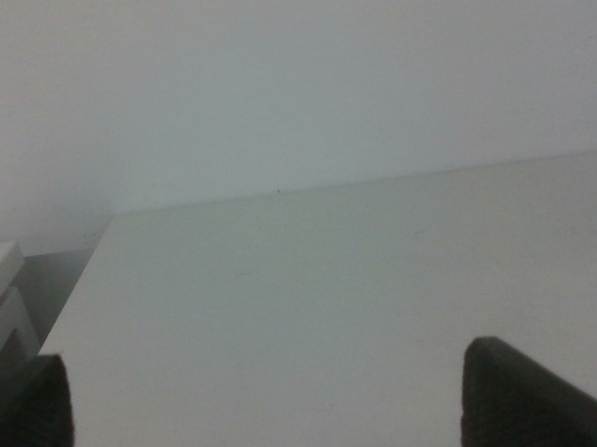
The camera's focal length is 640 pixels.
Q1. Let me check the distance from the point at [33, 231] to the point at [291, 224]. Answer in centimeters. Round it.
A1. 28 cm

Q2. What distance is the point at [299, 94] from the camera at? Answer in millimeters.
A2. 603 mm

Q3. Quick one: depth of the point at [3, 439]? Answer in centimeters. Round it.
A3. 9 cm

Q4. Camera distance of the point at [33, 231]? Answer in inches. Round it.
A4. 26 in

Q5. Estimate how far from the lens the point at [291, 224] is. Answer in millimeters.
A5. 583 mm

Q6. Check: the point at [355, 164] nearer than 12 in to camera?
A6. no

